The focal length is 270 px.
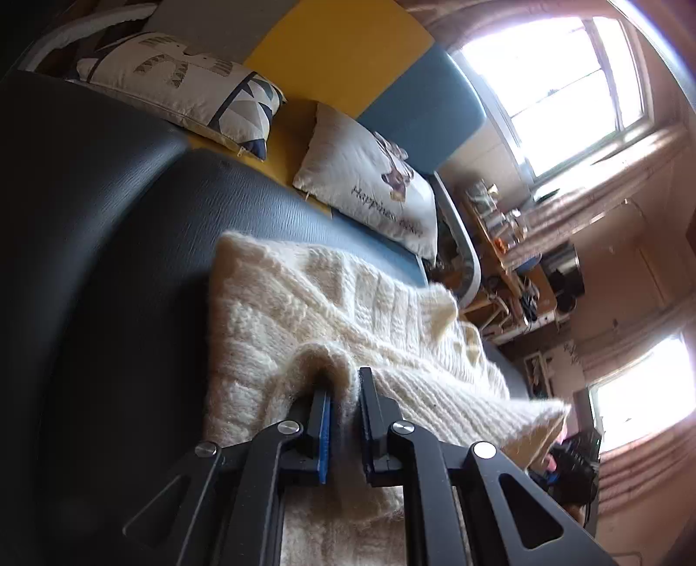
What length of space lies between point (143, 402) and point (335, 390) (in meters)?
0.083

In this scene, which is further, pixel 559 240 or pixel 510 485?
pixel 559 240

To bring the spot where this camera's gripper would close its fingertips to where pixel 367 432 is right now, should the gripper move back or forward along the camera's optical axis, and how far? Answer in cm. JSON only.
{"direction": "back", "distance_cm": 5.0}

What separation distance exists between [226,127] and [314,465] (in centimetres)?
52.9

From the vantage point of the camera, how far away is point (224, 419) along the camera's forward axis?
3.70 inches

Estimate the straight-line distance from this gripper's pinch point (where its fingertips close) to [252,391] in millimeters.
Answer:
46

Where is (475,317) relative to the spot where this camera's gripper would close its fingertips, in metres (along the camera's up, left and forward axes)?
(-0.056, -0.845, 1.429)

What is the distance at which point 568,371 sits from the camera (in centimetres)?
195.1

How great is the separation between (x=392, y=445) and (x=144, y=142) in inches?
8.93

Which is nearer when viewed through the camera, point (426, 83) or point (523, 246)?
point (426, 83)

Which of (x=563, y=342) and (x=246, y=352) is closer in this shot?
(x=246, y=352)

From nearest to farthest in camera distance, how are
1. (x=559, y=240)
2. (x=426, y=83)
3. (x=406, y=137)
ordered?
(x=426, y=83)
(x=406, y=137)
(x=559, y=240)

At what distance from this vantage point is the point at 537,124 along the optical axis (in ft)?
3.033

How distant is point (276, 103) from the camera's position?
0.505 meters

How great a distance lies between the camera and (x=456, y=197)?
4.096ft

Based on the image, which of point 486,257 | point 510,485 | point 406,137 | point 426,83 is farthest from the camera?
point 486,257

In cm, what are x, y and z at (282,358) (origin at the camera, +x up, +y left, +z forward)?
(-2.5, 2.8, 11.9)

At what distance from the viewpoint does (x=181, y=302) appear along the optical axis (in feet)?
0.373

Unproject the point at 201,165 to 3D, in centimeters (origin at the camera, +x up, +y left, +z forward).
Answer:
(9.9, 10.1, 15.4)

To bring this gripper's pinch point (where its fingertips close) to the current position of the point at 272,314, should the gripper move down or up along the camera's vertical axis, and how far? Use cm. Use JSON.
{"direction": "up", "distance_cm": 2.9}

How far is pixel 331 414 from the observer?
9.6cm

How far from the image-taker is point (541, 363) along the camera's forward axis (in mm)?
2094

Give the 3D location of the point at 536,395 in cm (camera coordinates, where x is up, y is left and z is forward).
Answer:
(-91.5, -191.2, 202.1)

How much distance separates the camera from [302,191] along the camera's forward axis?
55.3cm

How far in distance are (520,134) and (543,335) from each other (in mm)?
2094

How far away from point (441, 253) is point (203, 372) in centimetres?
143.1

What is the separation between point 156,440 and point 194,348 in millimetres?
47
